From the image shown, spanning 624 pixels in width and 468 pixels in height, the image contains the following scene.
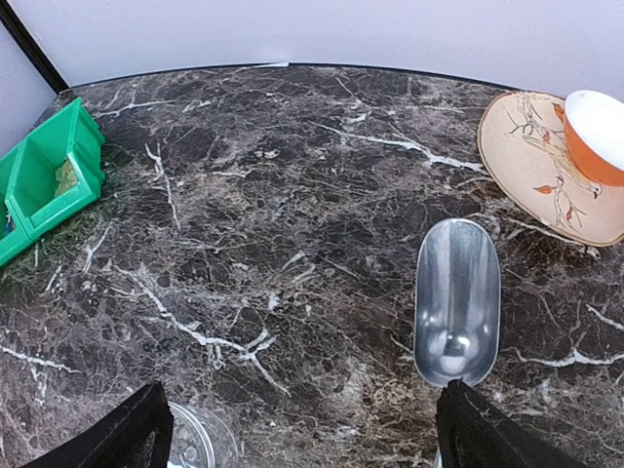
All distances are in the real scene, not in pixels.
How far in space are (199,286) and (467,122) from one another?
0.331 meters

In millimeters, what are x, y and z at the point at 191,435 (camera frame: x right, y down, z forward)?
(-91, 164, 229)

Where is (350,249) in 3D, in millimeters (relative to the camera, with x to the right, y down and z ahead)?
(41, 12, 284)

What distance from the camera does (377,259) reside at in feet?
0.903

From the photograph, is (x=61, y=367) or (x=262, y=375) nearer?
(x=262, y=375)

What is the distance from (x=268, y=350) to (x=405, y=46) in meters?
0.405

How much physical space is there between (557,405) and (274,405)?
225 millimetres

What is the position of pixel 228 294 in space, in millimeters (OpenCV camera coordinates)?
(-65, 53, 285)

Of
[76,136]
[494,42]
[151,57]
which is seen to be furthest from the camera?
[151,57]

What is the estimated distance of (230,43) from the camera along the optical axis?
0.464m

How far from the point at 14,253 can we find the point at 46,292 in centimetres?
10.7

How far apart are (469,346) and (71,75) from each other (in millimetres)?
926

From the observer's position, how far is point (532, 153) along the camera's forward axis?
28.3 centimetres

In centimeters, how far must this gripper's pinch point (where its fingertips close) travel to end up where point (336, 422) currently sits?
15.4

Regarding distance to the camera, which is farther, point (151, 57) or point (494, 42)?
point (151, 57)

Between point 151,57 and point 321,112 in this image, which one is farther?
point 151,57

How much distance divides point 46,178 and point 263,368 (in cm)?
43.8

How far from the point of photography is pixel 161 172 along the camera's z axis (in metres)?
0.379

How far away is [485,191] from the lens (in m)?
0.285

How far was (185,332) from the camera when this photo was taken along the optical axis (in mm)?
274

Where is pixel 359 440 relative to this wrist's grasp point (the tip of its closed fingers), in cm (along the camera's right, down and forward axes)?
(4.1, 9.7, 11.5)

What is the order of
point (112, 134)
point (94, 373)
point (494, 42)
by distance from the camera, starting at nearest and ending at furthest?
point (94, 373)
point (494, 42)
point (112, 134)

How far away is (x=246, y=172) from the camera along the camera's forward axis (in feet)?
1.146

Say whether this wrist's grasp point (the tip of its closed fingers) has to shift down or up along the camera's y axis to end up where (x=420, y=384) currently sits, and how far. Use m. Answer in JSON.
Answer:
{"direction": "down", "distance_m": 0.059}

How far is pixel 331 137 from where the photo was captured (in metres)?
0.351

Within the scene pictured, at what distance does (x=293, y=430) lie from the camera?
22.1 centimetres

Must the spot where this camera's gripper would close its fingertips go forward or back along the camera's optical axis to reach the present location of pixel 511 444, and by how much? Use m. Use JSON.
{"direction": "back", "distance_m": 0.038}
